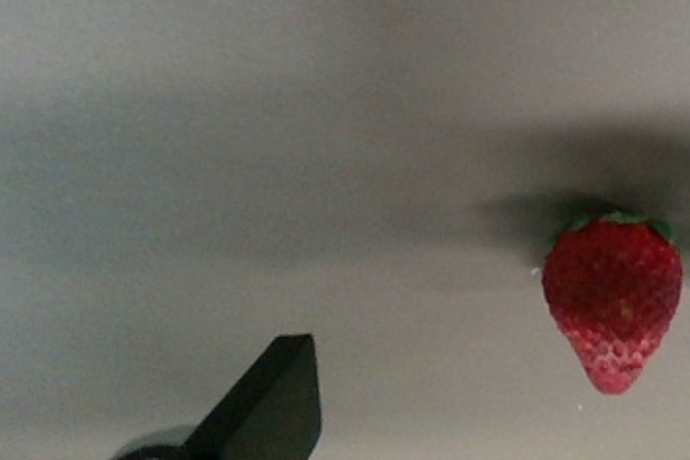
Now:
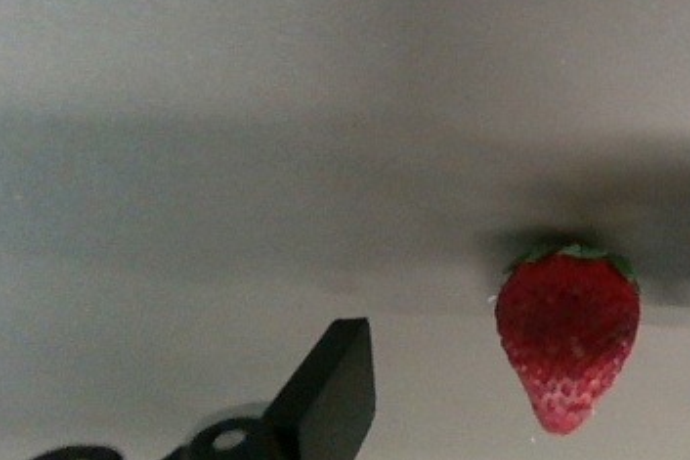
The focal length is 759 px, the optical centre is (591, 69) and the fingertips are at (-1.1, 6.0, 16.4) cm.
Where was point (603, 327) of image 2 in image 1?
[649, 289]
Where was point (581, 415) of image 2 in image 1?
[633, 375]
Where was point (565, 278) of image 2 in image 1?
[610, 244]
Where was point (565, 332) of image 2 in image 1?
[613, 296]
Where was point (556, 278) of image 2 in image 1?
[600, 245]
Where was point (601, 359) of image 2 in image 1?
[648, 319]
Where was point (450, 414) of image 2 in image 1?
[499, 381]
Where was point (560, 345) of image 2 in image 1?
[608, 308]
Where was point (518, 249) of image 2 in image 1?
[561, 219]
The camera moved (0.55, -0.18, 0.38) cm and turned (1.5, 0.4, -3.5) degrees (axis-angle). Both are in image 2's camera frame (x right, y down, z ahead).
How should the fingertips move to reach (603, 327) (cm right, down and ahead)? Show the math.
In image 1: (649, 289)
Lens distortion: small
With the camera's turn undone = (649, 289) rotated by (-1.5, -0.4, 3.5) degrees = (630, 314)
Disparity in x = 630 - 603 = 27 px
Pixels from centre = 630 - 591 = 39 px
Depth = (focal length * move right - pixels from centre * move ahead) / disparity = (759 * 0.55 - 39 * 0.38) / 27 = (417.45 - 14.82) / 27 = 402.63 / 27 = 14.9 cm
Right of the camera = (x - centre x) * depth / focal length = (603 - 591) * 14.9 / 759 = 0.2 cm
Down from the camera = (y - centre y) * depth / focal length = (327 - 69) * 14.9 / 759 = 5.1 cm
From the fingertips = (right, down, depth) - fingertips = (0.2, 5.1, 14.9) - (-1.1, 6.0, 16.4) = (1.3, -0.9, -1.5) cm
Between the fingers? maybe
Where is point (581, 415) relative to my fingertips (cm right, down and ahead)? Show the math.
In image 1: (633, 375)
Lens distortion: small
With the camera's turn undone = (633, 375) rotated by (-1.5, -0.4, 3.5) degrees = (609, 400)
Disparity in x = 609 - 581 = 28 px
Pixels from centre = 609 - 591 = 18 px
Depth = (focal length * move right - pixels from centre * move ahead) / disparity = (759 * 0.55 - 18 * 0.38) / 28 = (417.45 - 6.84) / 28 = 410.61 / 28 = 14.7 cm
Right of the camera = (x - centre x) * depth / focal length = (581 - 591) * 14.7 / 759 = -0.2 cm
Down from the camera = (y - centre y) * depth / focal length = (415 - 69) * 14.7 / 759 = 6.7 cm
From the fingertips = (right, down, depth) - fingertips = (-0.2, 6.7, 14.7) - (-1.1, 6.0, 16.4) = (0.9, 0.7, -1.7) cm
Between the fingers? yes
